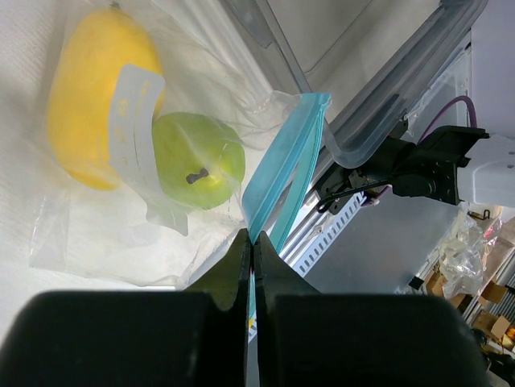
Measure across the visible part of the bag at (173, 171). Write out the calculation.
Physical span ≈ 23.7 cm
Opposite edges: (153, 284), (197, 41)
Apparent span = √((197 − 153)² + (284 − 41)²) = 247 px
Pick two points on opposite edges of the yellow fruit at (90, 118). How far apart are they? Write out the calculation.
Physical span ≈ 12.7 cm
Opposite edges: (69, 173), (130, 17)
Apparent span = √((130 − 69)² + (173 − 17)²) = 168 px
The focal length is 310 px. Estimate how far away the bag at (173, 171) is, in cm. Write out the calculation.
Distance = focal length × physical span ÷ apparent span = 310 × 23.7 ÷ 247 = 29.7 cm
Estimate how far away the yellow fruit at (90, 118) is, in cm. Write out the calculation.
Distance = focal length × physical span ÷ apparent span = 310 × 12.7 ÷ 168 = 23.4 cm
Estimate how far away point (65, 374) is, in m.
0.028
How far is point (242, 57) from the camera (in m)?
0.297
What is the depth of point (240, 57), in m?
0.296
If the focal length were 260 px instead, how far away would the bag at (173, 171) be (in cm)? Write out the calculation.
Distance = focal length × physical span ÷ apparent span = 260 × 23.7 ÷ 247 = 24.9 cm
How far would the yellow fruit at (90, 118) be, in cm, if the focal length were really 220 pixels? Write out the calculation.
Distance = focal length × physical span ÷ apparent span = 220 × 12.7 ÷ 168 = 16.6 cm
